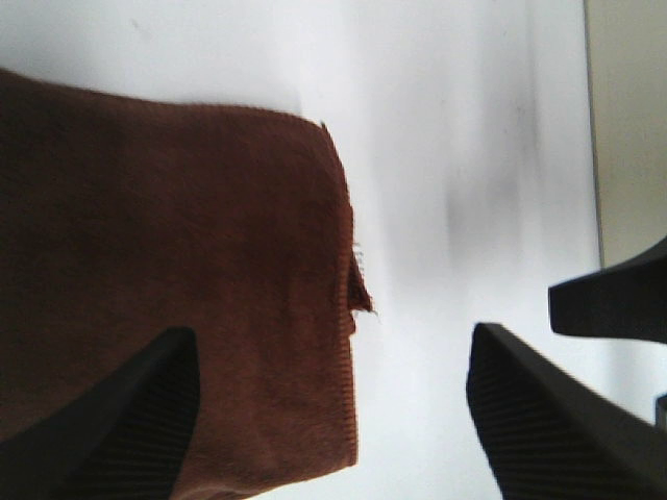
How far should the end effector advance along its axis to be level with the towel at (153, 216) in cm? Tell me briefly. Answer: Roughly 7.4 cm ahead of the tips.
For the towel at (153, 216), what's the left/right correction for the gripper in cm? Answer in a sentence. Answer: It comes to 6.3 cm left.
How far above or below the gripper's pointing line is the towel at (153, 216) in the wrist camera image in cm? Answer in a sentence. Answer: Moving 1.0 cm up aligns it.
